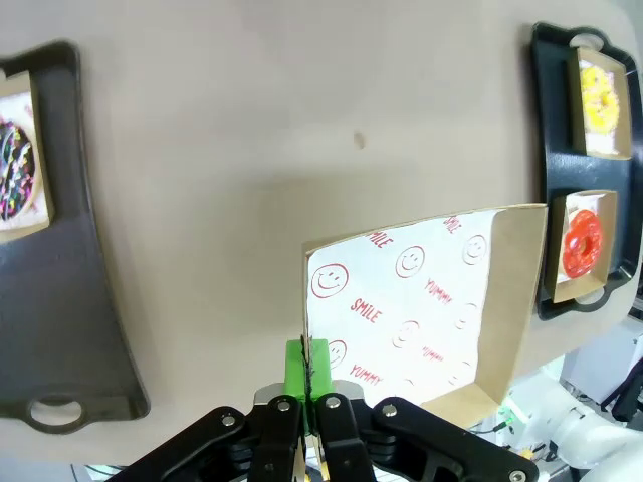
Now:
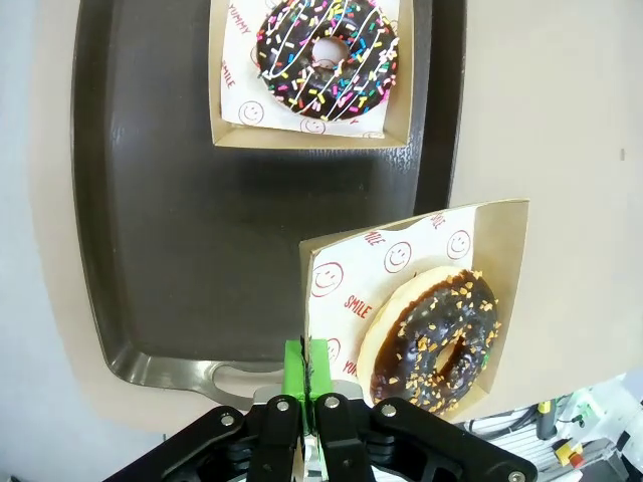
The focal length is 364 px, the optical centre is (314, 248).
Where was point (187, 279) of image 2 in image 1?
out of view
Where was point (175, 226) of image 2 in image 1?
out of view
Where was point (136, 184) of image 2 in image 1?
out of view
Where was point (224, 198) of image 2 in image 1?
out of view
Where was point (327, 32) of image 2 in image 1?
out of view
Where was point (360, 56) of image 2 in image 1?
[3, 173]
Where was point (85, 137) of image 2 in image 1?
out of view
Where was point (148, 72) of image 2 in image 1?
out of view
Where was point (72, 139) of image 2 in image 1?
out of view
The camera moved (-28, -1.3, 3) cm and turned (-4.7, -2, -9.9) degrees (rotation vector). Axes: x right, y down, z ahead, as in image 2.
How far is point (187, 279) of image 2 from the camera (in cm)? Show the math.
Match in image 1: out of view, so can't triangulate
Estimated depth ≈ 29.2 cm
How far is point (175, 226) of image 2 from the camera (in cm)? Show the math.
Match in image 1: out of view, so can't triangulate
Estimated depth ≈ 27.5 cm
